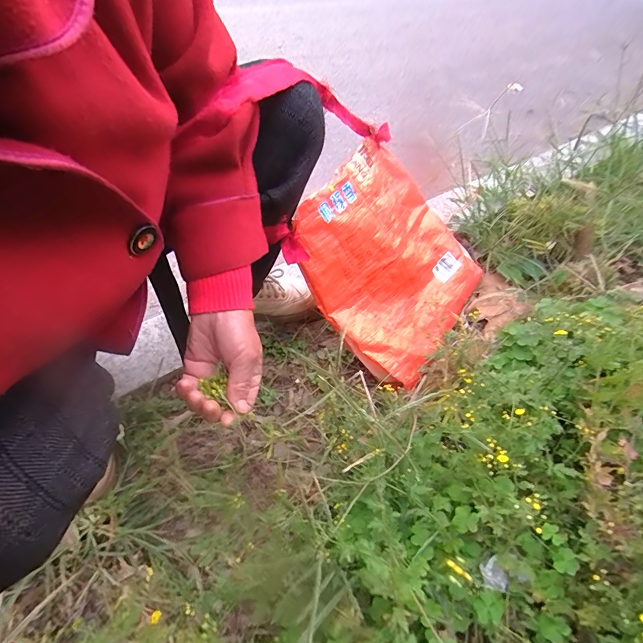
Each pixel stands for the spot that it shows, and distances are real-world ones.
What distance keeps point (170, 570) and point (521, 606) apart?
1.479 ft

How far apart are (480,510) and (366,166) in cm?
55.0

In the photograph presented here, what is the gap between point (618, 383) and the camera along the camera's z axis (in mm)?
516

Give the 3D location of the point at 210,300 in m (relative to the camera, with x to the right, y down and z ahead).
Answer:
(-0.107, -0.020, 0.350)

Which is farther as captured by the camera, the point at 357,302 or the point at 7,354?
the point at 357,302

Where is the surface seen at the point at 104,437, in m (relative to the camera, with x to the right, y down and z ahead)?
(-0.195, 0.105, 0.327)

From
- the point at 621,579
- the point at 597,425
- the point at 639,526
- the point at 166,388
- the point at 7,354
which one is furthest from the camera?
the point at 166,388

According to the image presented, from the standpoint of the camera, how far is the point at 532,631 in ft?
1.390

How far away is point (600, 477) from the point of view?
1.431 feet

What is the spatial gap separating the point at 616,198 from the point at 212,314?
0.841m

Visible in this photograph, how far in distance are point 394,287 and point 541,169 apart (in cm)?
71.4

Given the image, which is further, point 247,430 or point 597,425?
point 247,430

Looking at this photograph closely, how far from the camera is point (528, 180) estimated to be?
3.396 ft

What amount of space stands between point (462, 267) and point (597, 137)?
94.0 centimetres

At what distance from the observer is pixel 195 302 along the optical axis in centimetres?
35.1

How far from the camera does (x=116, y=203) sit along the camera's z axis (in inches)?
8.47

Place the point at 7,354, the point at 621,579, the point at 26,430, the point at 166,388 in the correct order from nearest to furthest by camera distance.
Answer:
1. the point at 7,354
2. the point at 26,430
3. the point at 621,579
4. the point at 166,388

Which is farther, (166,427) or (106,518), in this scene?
(166,427)

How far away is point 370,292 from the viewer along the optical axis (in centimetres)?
67.3

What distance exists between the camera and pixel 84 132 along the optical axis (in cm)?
16.8

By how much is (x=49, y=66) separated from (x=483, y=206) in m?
0.988

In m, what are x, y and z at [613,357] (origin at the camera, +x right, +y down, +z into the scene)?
(0.433, 0.054, 0.538)

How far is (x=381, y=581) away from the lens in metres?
0.376
